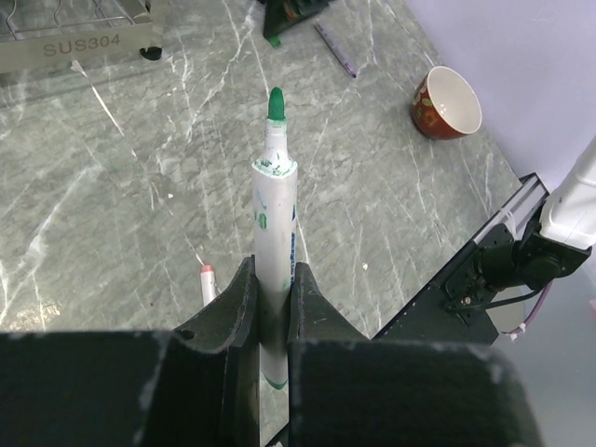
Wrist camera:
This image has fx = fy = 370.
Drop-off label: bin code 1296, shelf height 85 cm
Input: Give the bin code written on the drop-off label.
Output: Bin code 1296
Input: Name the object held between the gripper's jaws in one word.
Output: Marker
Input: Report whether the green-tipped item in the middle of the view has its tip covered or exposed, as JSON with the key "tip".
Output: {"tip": "exposed"}
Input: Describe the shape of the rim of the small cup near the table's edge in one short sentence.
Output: The rim of the cup is round.
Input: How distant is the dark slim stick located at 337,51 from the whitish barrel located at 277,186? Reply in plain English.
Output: The distance is about 0.526m.
